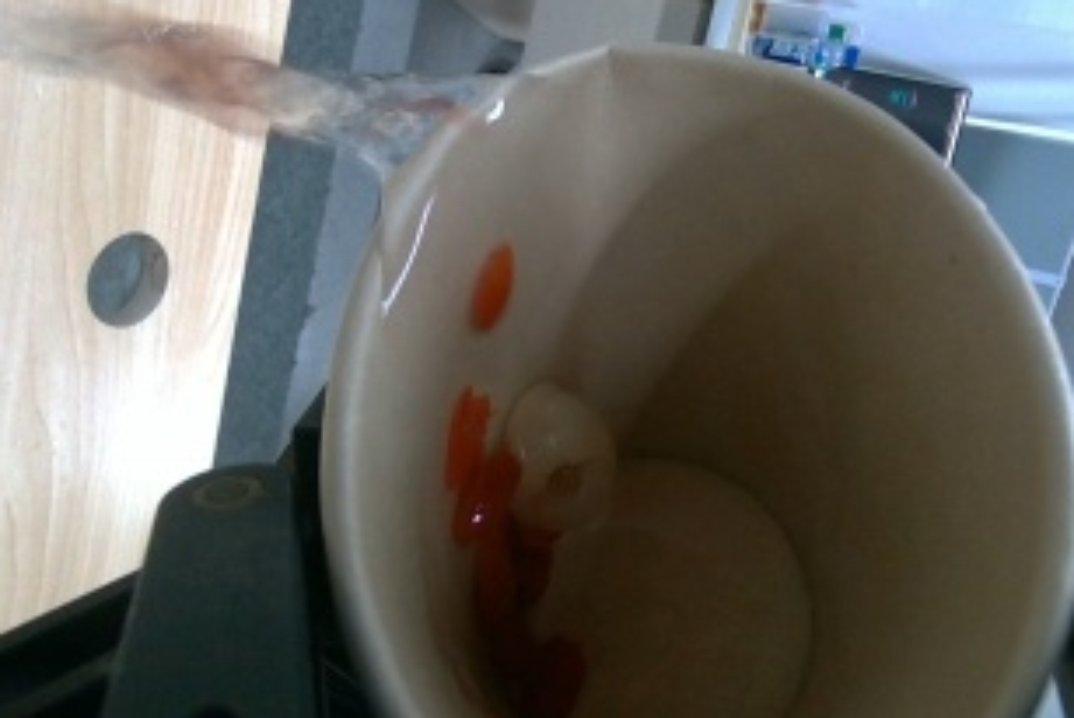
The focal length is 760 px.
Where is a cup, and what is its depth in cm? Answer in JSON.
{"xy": [757, 292], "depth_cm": 11.9}
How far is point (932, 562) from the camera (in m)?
0.086
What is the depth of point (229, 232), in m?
0.451
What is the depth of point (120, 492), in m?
0.417
